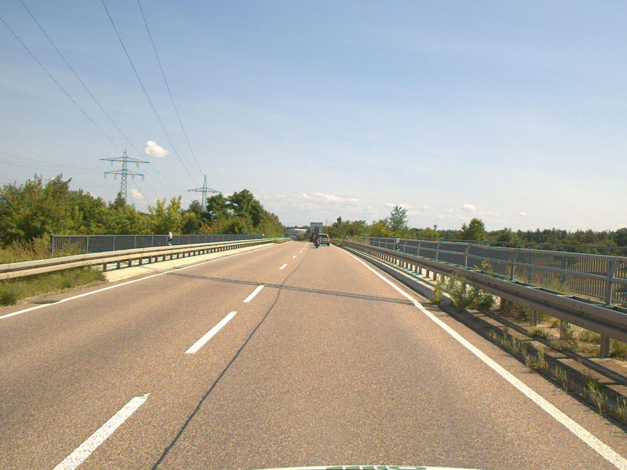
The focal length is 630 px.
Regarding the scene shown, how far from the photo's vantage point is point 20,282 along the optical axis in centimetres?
1430

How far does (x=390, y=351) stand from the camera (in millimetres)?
8660

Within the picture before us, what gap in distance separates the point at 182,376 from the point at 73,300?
8.29 metres

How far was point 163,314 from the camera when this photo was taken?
12.3 metres

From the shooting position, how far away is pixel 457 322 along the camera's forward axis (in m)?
11.5

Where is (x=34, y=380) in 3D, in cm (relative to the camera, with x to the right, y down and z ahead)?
(-297, 148, 691)

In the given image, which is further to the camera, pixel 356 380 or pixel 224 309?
pixel 224 309

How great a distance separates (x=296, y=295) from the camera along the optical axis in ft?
52.9

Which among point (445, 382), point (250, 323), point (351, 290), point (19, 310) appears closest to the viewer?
point (445, 382)

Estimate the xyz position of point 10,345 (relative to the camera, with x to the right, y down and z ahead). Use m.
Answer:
(-4.18, 1.45, 8.96)

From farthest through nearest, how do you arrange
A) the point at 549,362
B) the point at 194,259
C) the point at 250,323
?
the point at 194,259
the point at 250,323
the point at 549,362

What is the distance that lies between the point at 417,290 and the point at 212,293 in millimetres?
5487

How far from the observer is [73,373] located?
724 cm

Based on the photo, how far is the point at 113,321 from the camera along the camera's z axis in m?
11.3

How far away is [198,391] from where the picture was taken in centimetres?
636

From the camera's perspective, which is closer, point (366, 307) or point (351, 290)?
point (366, 307)

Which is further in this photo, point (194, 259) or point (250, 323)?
point (194, 259)

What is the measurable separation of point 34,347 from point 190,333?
7.21 ft

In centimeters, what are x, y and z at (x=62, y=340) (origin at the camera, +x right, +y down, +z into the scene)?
(-364, 145, 936)

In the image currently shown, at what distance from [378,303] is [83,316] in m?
6.24

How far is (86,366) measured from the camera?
7.63 meters

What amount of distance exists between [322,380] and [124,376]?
2177mm

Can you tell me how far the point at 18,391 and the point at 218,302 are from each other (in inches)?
316
